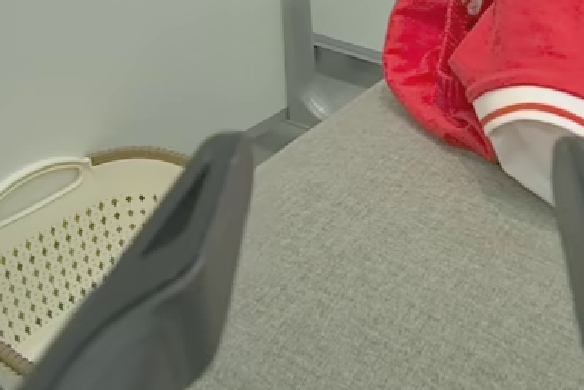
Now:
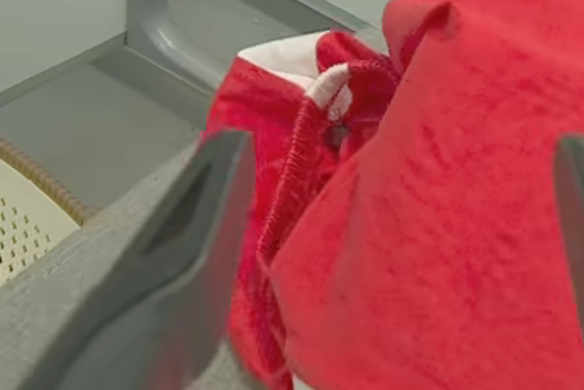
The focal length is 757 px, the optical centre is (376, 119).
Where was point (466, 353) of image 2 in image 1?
[576, 39]
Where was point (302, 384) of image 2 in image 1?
[482, 93]
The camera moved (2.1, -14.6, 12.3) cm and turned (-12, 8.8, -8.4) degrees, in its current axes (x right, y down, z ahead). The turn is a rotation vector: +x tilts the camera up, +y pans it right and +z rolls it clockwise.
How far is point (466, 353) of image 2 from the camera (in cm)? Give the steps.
Match in image 1: (576, 39)
Lens distortion: small
With the camera's turn undone = (576, 39) rotated by (12, -8.8, 8.4) degrees = (482, -100)
Parallax in y = -100 - 353 = -453 px
Pixels from centre = -100 - 119 = -219 px
Depth = (focal length · move down - pixels from centre · move ahead) / parallax = (757 · (-14.6) - (-219) · 12.3) / (-453) = (-11052.2 - (-2693.7)) / (-453) = -8358.5 / (-453) = 18.5 cm
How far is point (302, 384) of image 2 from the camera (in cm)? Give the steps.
Match in image 1: (482, 93)
Lens distortion: small
With the camera's turn undone = (482, 93) rotated by (12, -8.8, 8.4) degrees = (381, -60)
Parallax in y = -60 - 384 = -444 px
Pixels from centre = -60 - 119 = -179 px
Depth = (focal length · move down - pixels from centre · move ahead) / parallax = (757 · (-14.6) - (-179) · 12.3) / (-444) = (-11052.2 - (-2201.7)) / (-444) = -8850.5 / (-444) = 19.9 cm
